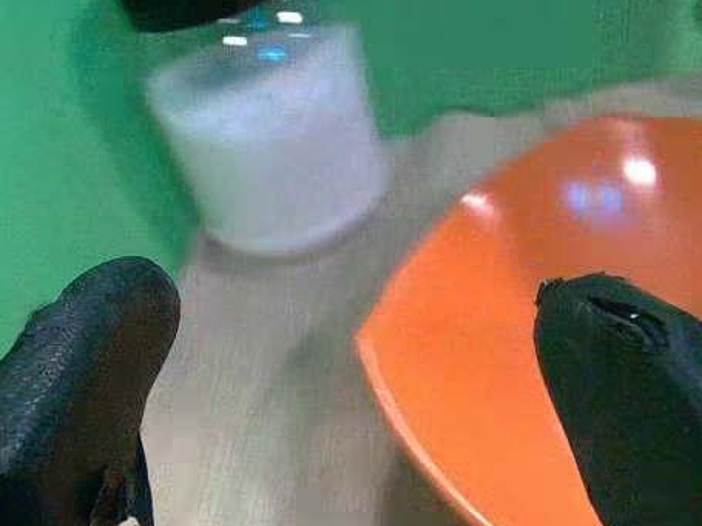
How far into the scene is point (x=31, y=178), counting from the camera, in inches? 9.4 inches
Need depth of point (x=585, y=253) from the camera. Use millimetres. 265 millimetres
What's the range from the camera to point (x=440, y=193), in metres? 0.347 metres
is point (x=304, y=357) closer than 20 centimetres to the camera No
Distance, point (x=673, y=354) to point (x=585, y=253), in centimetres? 19.9 centimetres
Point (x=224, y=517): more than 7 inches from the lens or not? Yes
